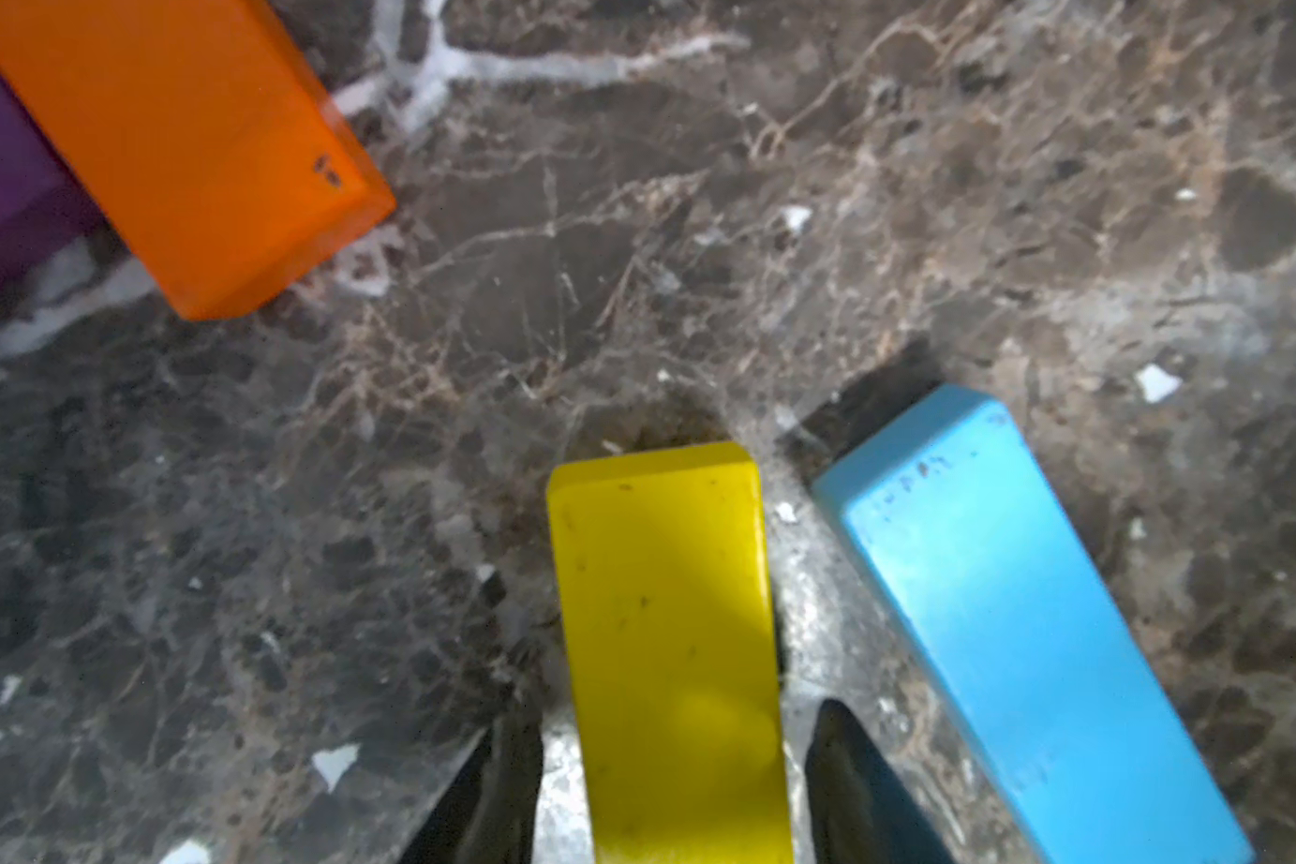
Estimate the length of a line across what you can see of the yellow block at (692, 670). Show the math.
Real size ~ 2.9 cm
Endpoints: (572, 687), (775, 660)
Size in the image = sqrt((775 - 572)**2 + (687 - 660)**2) = 205 px
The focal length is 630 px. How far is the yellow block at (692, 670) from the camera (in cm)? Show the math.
Depth = focal length * real size / size in the image = 630 * 2.9 / 205 = 8.9 cm
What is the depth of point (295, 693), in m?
0.101
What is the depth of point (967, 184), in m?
0.101
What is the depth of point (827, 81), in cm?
9.8
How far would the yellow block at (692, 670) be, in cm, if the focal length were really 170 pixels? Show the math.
Depth = focal length * real size / size in the image = 170 * 2.9 / 205 = 2.4 cm
